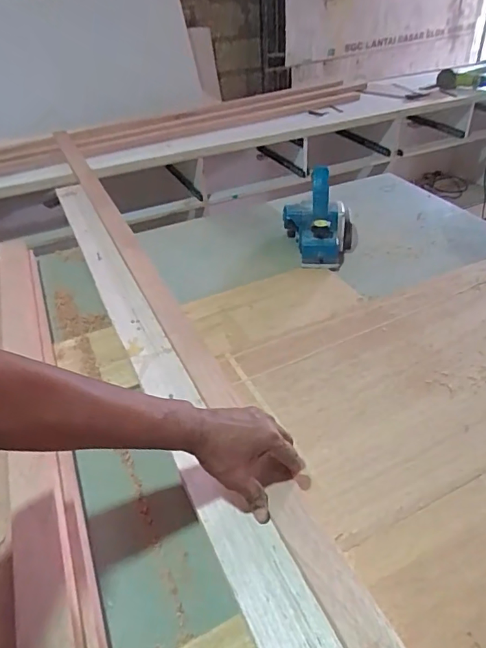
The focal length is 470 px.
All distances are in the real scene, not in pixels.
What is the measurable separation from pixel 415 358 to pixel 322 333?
0.162 m

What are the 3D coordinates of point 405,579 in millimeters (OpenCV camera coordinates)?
(173, 271, 485)

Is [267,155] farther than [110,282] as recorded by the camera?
Yes

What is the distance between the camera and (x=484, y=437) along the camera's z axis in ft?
2.031

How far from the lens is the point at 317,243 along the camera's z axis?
1000 mm

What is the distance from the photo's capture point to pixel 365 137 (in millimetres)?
2537

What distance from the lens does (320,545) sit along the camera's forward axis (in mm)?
491

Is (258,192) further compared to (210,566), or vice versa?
(258,192)

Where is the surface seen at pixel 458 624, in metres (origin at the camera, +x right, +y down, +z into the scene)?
(0.213, 0.297, 0.447)

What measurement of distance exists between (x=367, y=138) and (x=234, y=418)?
7.922 ft

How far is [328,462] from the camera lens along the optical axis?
61.1 centimetres

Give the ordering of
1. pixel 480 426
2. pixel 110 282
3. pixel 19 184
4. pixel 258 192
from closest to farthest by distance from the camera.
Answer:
pixel 480 426
pixel 110 282
pixel 19 184
pixel 258 192

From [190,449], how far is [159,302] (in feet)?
1.501

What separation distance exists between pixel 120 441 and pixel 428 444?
0.402 meters

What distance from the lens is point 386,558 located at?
50.3 centimetres

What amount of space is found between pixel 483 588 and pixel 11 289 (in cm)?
92.3

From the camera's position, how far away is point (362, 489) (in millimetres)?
573

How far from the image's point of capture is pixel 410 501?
55.3 centimetres

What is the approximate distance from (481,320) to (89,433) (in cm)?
69.5

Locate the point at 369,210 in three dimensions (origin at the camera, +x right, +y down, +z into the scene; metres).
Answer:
(0.327, -0.293, 1.205)

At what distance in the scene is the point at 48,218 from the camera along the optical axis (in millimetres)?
2208

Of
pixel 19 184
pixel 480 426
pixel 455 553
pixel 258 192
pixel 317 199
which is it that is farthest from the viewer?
pixel 258 192

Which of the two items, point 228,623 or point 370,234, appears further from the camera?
point 370,234
